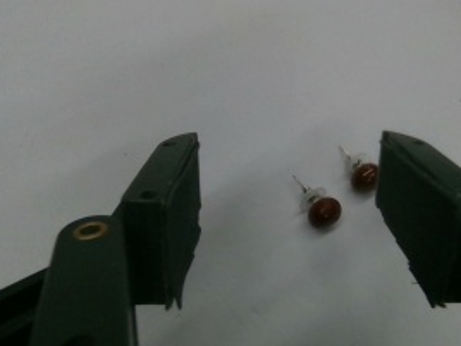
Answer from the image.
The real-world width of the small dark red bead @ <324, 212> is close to 10 millimetres.
